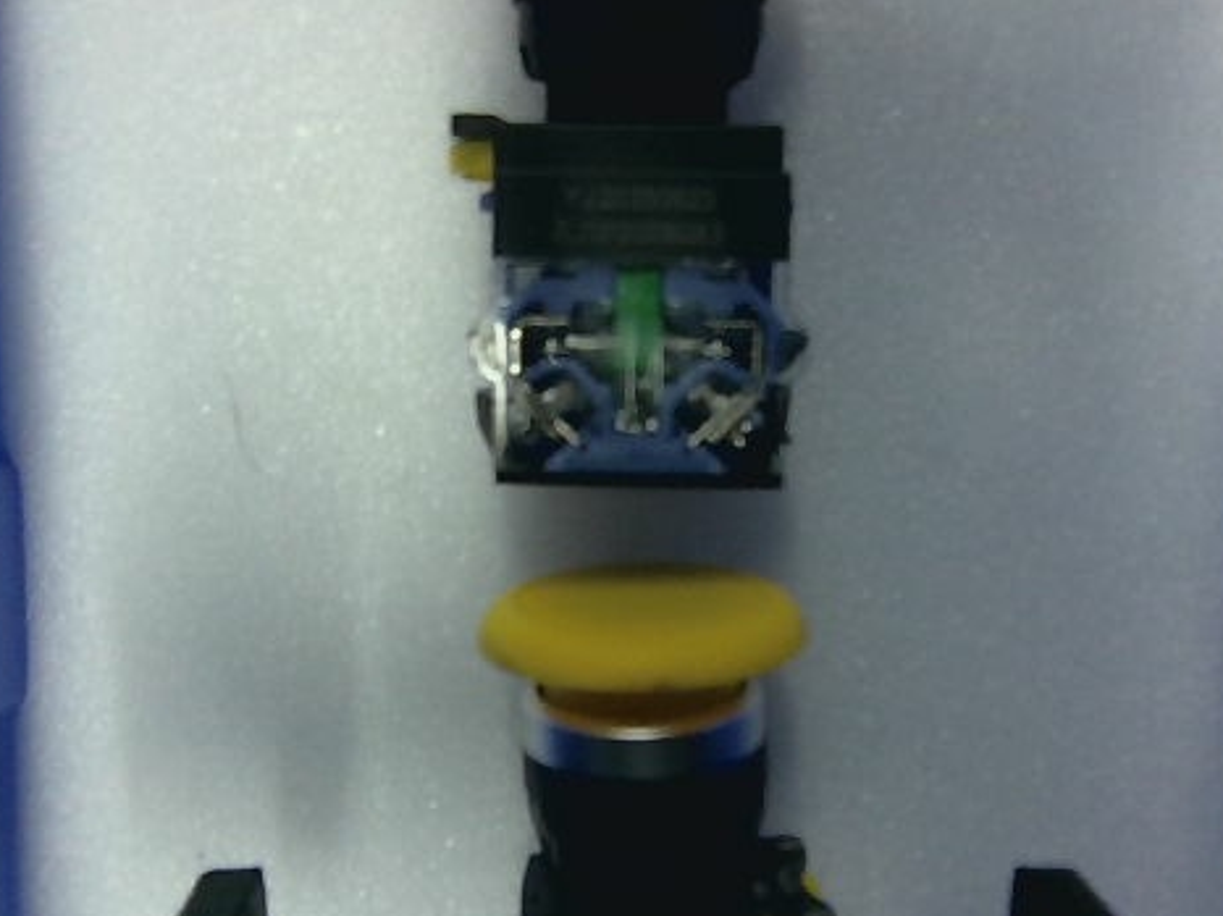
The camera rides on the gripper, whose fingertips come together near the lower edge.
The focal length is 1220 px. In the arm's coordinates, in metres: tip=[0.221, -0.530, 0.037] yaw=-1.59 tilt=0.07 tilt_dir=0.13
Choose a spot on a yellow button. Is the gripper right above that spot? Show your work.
Yellow button: pixel (620, 628)
Spot straight below the gripper: (650, 892)
Gap right in the image ≈ -0.004 m
Gap up in the image ≈ 0.038 m
Image right, in the arm's axes = (cos(yaw), sin(yaw)) = (cos(-1.59), sin(-1.59)) = (-0.019, -1.000)
Image up, in the arm's axes = (-sin(yaw), cos(yaw)) = (1.000, -0.019)
Move = gap right × image right + gap up × image up = -0.004 × (-0.019, -1.000) + 0.038 × (1.000, -0.019) = (0.038, 0.003) m
Goal = tip + move = (0.221, -0.530) + (0.038, 0.003) = (0.259, -0.527) m
Distance to move = √(0.038² + 0.003²) = 0.038 m
Lined up (within 0.02 m)? 0.038 ≥ 0.02, so no
